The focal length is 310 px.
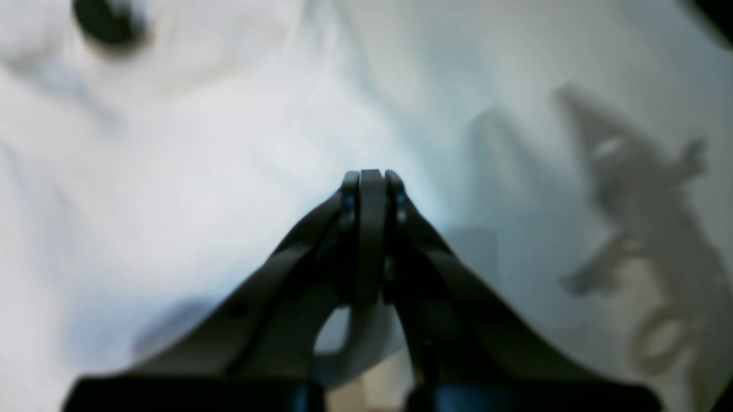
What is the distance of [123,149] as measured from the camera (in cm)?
14.7

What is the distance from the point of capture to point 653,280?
19.7 cm

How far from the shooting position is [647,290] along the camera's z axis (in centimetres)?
19.5

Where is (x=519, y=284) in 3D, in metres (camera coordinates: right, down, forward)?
(0.085, 0.044, 0.180)

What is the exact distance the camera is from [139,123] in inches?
5.93

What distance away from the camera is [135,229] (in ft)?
0.468

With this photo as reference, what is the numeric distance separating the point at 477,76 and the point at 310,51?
10.3 cm

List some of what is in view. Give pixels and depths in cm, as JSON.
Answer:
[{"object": "tabletop", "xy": [641, 229], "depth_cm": 20.0}, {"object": "table", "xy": [515, 74], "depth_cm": 20.1}, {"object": "t-shirt", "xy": [160, 172], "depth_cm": 14.9}]

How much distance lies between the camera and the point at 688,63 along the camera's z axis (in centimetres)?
23.3

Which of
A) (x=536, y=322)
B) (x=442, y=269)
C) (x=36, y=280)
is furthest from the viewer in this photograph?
(x=536, y=322)

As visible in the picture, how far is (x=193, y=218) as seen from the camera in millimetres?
149

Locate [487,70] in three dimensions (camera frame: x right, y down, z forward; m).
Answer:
(0.073, -0.089, 0.197)

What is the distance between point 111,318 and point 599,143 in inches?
11.37

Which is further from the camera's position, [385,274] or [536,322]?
[536,322]

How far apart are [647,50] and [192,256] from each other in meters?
0.330

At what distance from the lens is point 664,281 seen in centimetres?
19.8

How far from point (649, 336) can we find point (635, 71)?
0.595 ft

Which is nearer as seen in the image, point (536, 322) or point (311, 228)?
point (311, 228)
